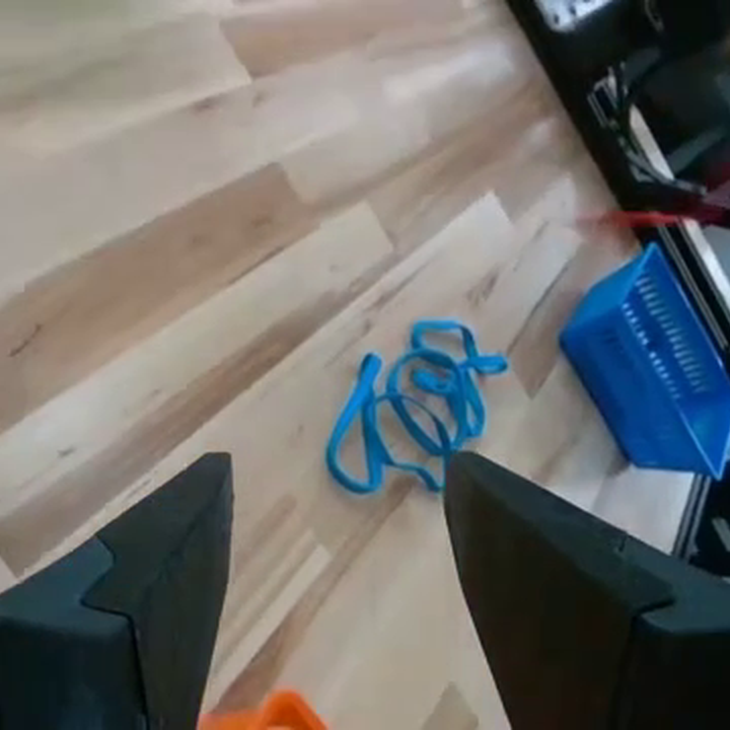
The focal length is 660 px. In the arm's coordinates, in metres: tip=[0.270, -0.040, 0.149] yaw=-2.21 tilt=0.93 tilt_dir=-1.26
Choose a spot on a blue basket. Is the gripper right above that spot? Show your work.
Blue basket: pixel (633, 341)
Spot straight below the gripper: (33, 555)
Offset right in the image ≈ 0.370 m
Offset up in the image ≈ 0.159 m
Image right, in the arm's axes = (cos(yaw), sin(yaw)) = (cos(-2.21), sin(-2.21)) = (-0.597, -0.803)
Image up, in the arm's axes = (-sin(yaw), cos(yaw)) = (0.803, -0.597)
Move = offset right × image right + offset up × image up = 0.370 × (-0.597, -0.803) + 0.159 × (0.803, -0.597) = (-0.093, -0.392) m
Goal = tip + move = (0.270, -0.040) + (-0.093, -0.392) = (0.177, -0.432) m
Length of the move = √((-0.093)² + (-0.392)²) = 0.403 m
Lined up (within 0.02 m)? 0.403 ≥ 0.02, so no
